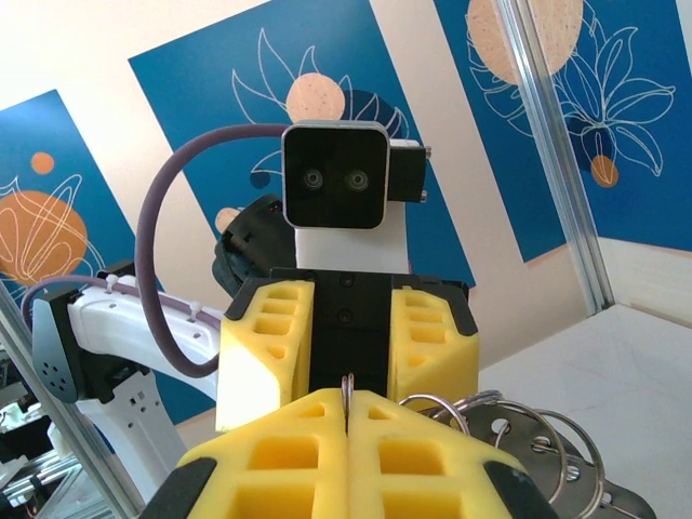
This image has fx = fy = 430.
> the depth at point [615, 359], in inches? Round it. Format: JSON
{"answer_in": 27}
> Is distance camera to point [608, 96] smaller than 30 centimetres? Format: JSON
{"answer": false}
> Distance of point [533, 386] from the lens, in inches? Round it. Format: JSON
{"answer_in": 27}
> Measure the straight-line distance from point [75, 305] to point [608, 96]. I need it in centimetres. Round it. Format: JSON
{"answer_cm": 77}
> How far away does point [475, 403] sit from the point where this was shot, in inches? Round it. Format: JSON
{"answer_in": 4}
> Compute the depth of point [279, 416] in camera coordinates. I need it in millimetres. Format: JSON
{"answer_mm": 77}
